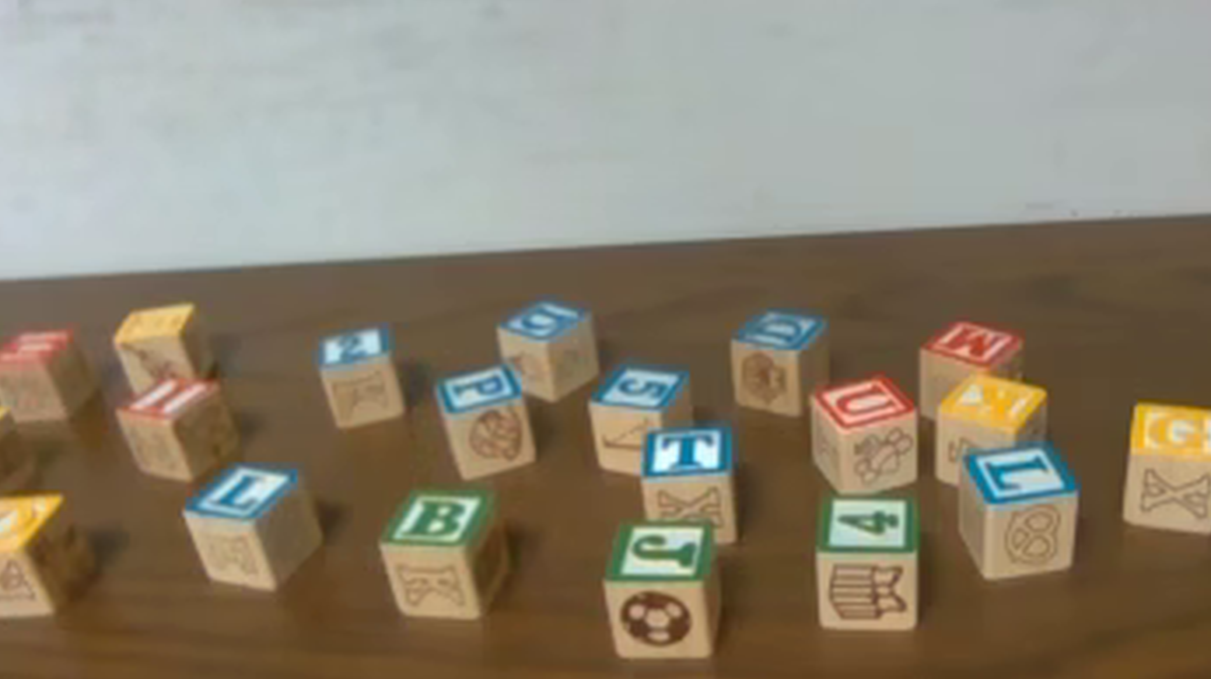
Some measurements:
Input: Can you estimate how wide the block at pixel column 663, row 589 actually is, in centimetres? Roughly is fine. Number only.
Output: 3
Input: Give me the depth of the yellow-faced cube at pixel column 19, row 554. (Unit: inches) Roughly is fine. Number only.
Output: 15
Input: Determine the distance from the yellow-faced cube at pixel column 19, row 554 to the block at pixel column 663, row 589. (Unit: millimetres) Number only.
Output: 220
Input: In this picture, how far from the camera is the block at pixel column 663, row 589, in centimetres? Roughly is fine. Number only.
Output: 34
